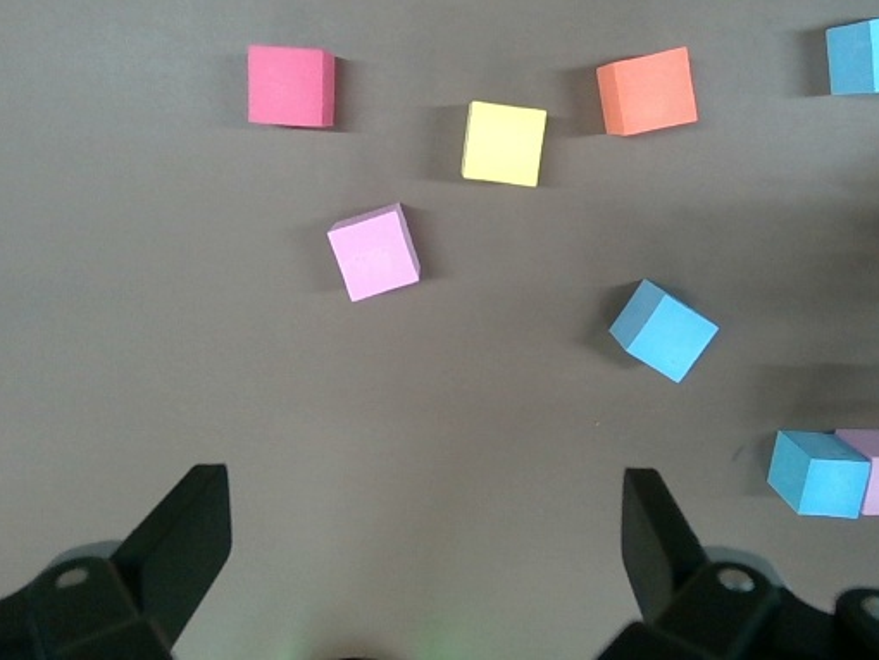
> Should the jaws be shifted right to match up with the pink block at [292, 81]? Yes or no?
No
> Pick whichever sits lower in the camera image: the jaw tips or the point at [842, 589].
The point at [842, 589] is lower in the camera image.
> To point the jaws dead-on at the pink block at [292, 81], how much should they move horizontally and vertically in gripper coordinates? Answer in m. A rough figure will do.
Shift 0.13 metres left and 0.17 metres up.
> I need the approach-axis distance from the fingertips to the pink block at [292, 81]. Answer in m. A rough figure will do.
Looks like 0.38 metres.
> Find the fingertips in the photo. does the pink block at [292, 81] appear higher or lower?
The pink block at [292, 81] is higher in the photo.
